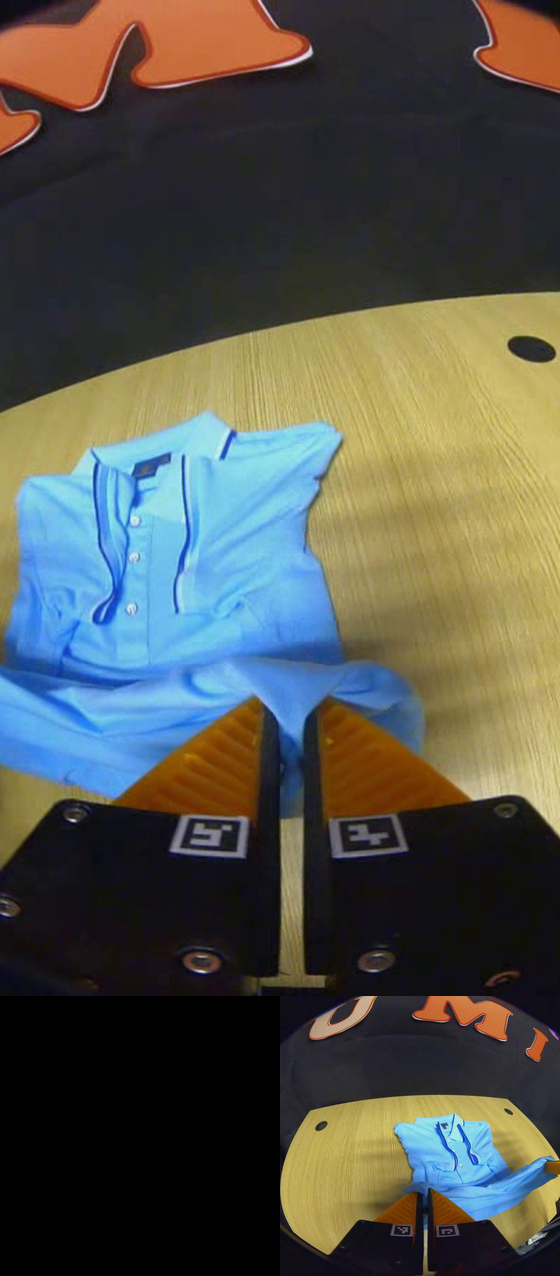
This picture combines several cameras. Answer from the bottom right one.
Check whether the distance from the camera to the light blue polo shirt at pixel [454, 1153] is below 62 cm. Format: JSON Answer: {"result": true}
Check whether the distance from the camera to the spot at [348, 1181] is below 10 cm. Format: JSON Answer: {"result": false}
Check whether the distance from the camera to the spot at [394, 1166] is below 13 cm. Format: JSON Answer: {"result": false}
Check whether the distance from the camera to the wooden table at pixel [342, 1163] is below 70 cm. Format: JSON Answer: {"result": true}
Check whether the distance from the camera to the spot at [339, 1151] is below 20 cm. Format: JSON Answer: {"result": false}
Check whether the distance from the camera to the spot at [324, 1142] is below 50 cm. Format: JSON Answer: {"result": true}
